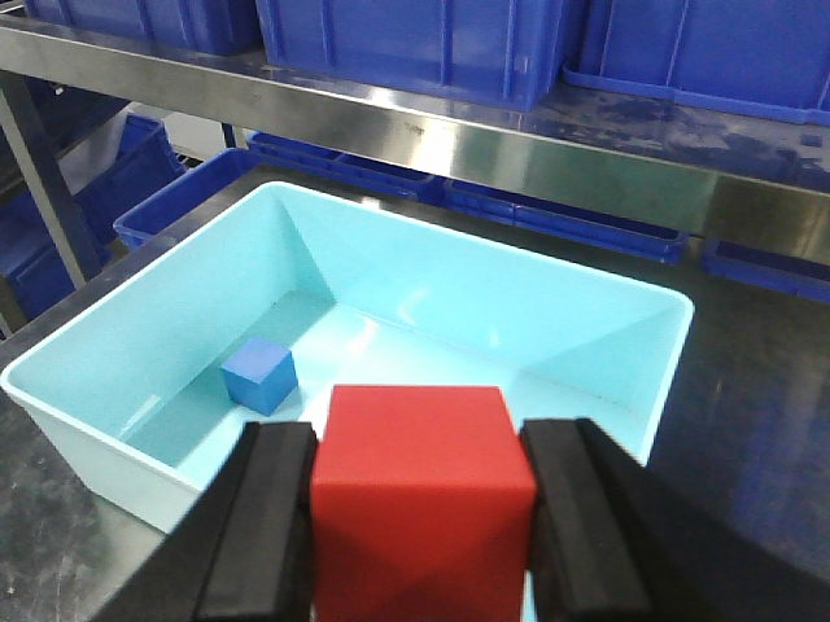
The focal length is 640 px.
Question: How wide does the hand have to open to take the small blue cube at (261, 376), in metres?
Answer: roughly 0.053 m

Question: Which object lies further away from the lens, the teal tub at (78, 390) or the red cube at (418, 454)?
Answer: the teal tub

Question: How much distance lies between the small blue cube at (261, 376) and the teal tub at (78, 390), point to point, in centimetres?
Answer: roughly 10.5 cm

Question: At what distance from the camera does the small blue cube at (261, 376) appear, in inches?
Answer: roughly 16.5 in

